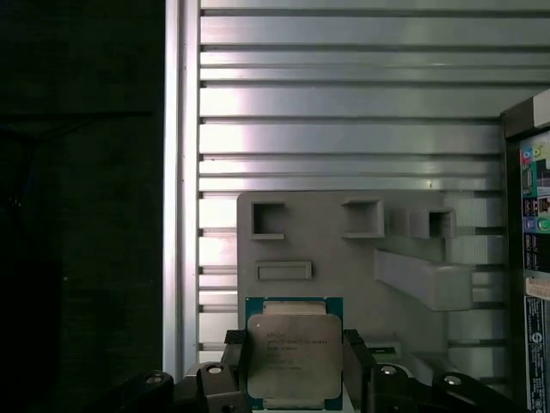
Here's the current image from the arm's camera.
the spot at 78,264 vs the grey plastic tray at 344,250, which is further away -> the spot at 78,264
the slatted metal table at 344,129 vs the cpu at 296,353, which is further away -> the slatted metal table
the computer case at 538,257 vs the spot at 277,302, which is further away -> the computer case at 538,257
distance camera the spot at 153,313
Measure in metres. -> 1.18 metres
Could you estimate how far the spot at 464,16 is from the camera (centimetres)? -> 37 centimetres
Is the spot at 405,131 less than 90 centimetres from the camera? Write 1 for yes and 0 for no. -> 1
